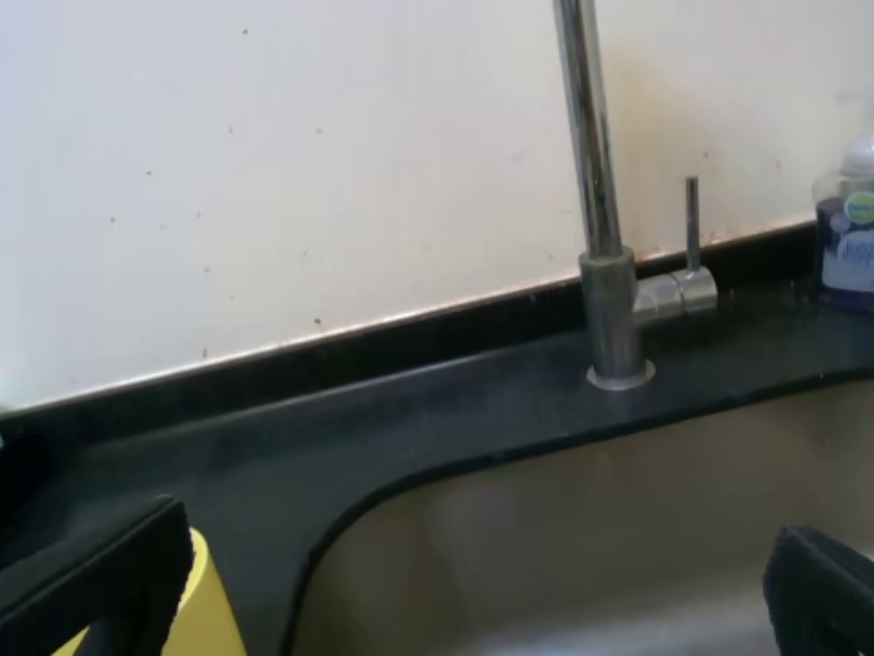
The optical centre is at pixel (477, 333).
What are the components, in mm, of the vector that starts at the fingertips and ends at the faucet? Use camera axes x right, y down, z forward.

(95, -50, 276)

